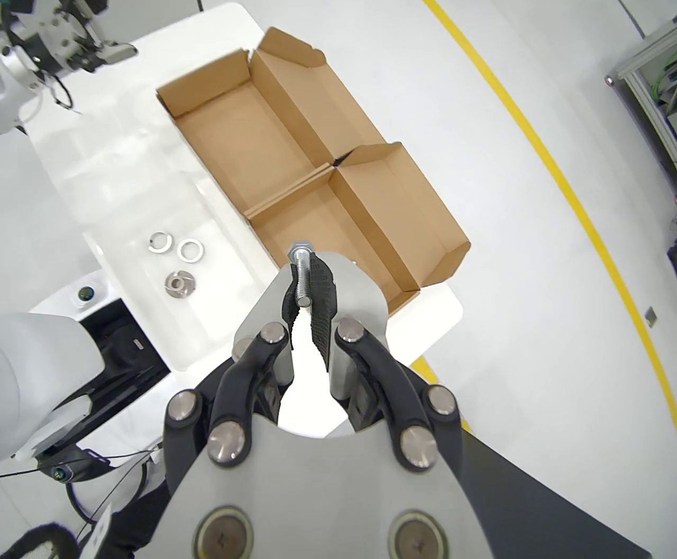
- So how far away from us is pixel (428, 65) in this picture (m)?
- about 1.54 meters
- Compare the depth of pixel (272, 363) and the silver bolt at (301, 279); which is closer to the camera?
- pixel (272, 363)
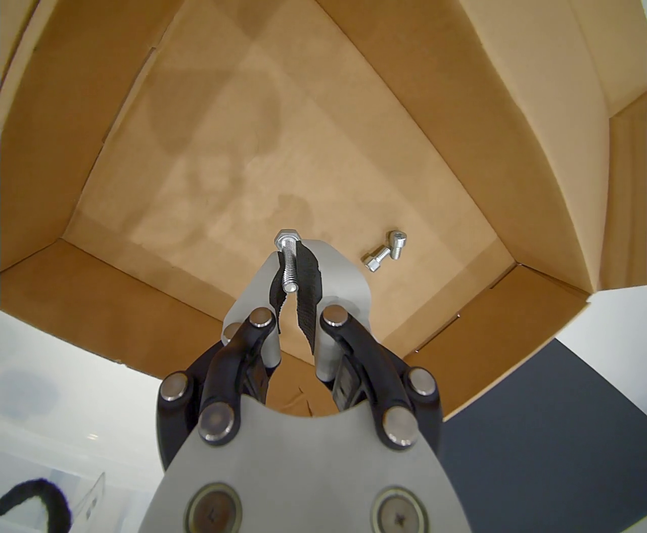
- So how far away from us is the bolt at (287, 241) in this picture (m)?
- about 0.13 meters
- Compare the depth of pixel (141, 431) and pixel (165, 88); which is closer to the camera?
- pixel (165, 88)
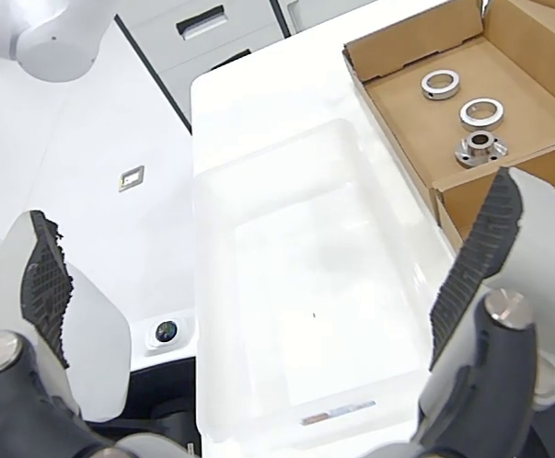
- So how far away from us is pixel (13, 376) in this picture (m)?
- about 0.07 meters
- Compare the depth of pixel (91, 397) and pixel (257, 49); which is closer to the camera?
- pixel (91, 397)
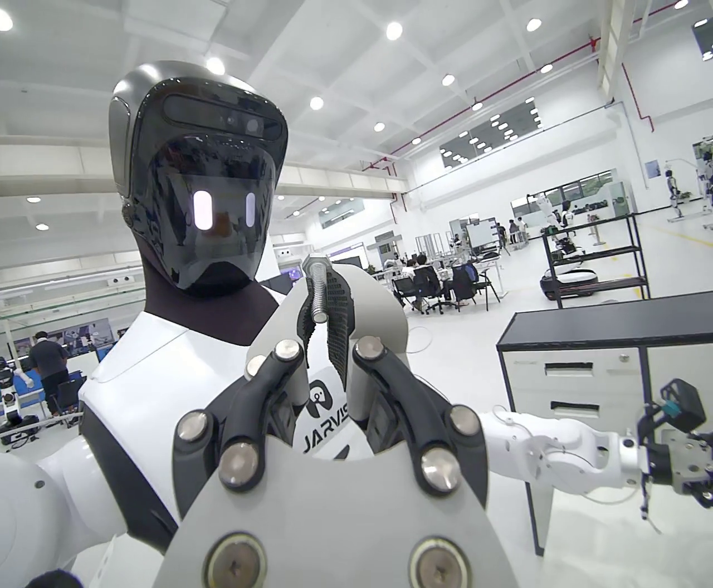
- So how far away from us is the threaded bolt at (316, 289) in this picture (m)?
- about 0.13 meters
- Compare the depth of pixel (491, 319) and pixel (571, 181); which is closer to the camera?
- pixel (491, 319)
